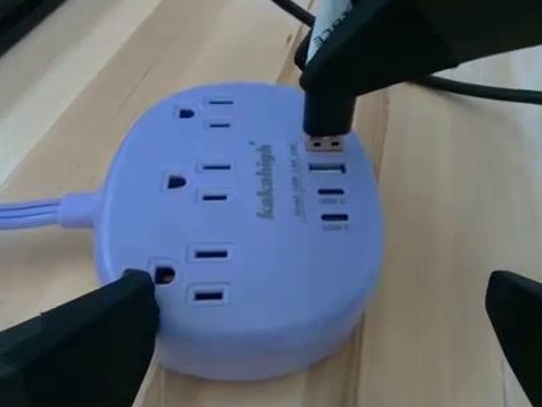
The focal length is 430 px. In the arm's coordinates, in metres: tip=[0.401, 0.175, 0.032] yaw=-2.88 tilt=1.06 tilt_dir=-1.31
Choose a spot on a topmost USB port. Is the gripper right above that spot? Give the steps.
Topmost USB port: pixel (325, 169)
Spot straight below the gripper: (329, 287)
Gap right in the picture ≈ 0.001 m
Gap up in the picture ≈ 0.040 m
Picture right, in the arm's axes = (cos(yaw), sin(yaw)) = (cos(-2.88), sin(-2.88)) = (-0.966, -0.259)
Picture up, in the arm's axes = (-sin(yaw), cos(yaw)) = (0.259, -0.966)
Move = gap right × picture right + gap up × picture up = 0.001 × (-0.966, -0.259) + 0.040 × (0.259, -0.966) = (0.009, -0.039) m
Target = tip + move = (0.401, 0.175) + (0.009, -0.039) = (0.410, 0.136) m
Length of the move = √(0.009² + (-0.039)²) = 0.040 m
Lined up (within 0.02 m)? 0.040 ≥ 0.02, so no
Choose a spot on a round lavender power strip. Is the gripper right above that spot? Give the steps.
Round lavender power strip: pixel (247, 235)
Spot straight below the gripper: (329, 287)
Gap right in the picture ≈ -0.021 m
Gap up in the picture ≈ 0.014 m
Picture right, in the arm's axes = (cos(yaw), sin(yaw)) = (cos(-2.88), sin(-2.88)) = (-0.966, -0.259)
Picture up, in the arm's axes = (-sin(yaw), cos(yaw)) = (0.259, -0.966)
Move = gap right × picture right + gap up × picture up = -0.021 × (-0.966, -0.259) + 0.014 × (0.259, -0.966) = (0.024, -0.008) m
Target = tip + move = (0.401, 0.175) + (0.024, -0.008) = (0.425, 0.167) m
Length of the move = √(0.024² + (-0.008)²) = 0.025 m
Lined up (within 0.02 m)? 0.025 ≥ 0.02, so no
